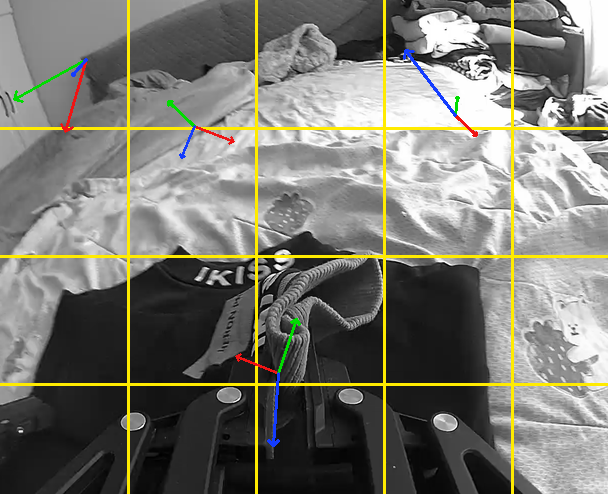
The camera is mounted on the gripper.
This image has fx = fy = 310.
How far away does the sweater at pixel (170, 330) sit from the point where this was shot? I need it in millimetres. The distance from the camera to the sweater at pixel (170, 330) is 226 millimeters.
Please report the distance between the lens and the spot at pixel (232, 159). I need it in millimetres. The camera is separated from the spot at pixel (232, 159) by 492 millimeters.
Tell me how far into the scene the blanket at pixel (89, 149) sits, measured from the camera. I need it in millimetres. The camera sees the blanket at pixel (89, 149) at a depth of 655 millimeters.
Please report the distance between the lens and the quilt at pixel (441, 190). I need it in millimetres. From the viewpoint of this photo, the quilt at pixel (441, 190) is 309 millimeters away.
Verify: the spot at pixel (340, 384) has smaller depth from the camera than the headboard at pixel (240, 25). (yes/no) Yes.
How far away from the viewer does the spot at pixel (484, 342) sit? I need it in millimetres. In this image, the depth of the spot at pixel (484, 342) is roughly 170 millimeters.
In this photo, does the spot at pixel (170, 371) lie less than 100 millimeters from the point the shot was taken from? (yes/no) No.
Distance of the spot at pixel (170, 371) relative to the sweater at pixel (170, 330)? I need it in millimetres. The sweater at pixel (170, 330) and the spot at pixel (170, 371) are 41 millimeters apart.
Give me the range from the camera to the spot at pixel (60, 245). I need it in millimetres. The range from the camera to the spot at pixel (60, 245) is 407 millimeters.
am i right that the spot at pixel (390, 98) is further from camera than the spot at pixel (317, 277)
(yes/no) Yes.
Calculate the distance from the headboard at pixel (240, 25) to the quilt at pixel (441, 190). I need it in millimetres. Going straight from the headboard at pixel (240, 25) to the quilt at pixel (441, 190) covers 1804 millimeters.
